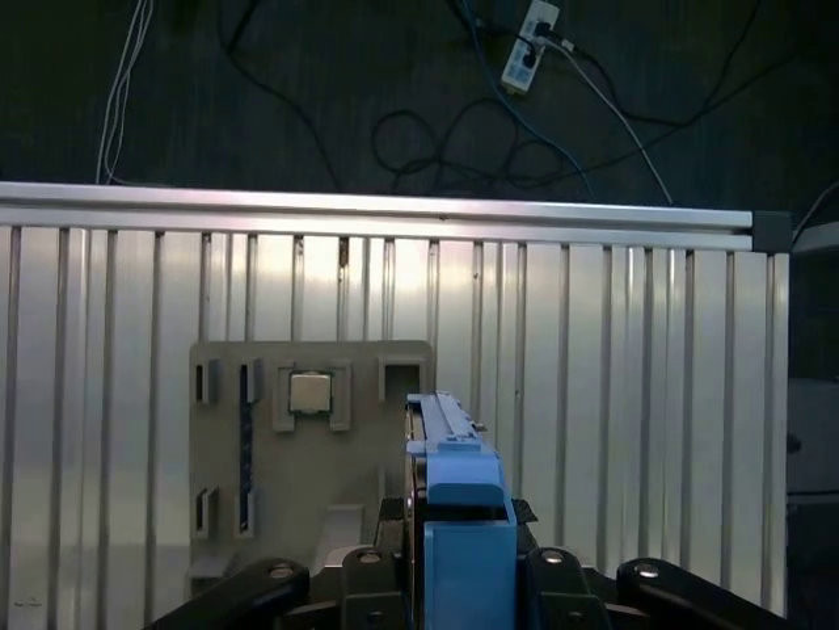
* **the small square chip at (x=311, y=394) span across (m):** 0.03
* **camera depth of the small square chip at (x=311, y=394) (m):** 0.43
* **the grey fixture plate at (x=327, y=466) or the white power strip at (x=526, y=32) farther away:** white power strip
